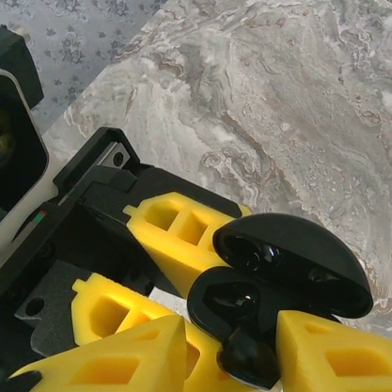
How far off is the black charging case seen at <294, 263> from the hand's fingertips? No need to be exact. Tell me briefly.
23 mm from the fingertips.

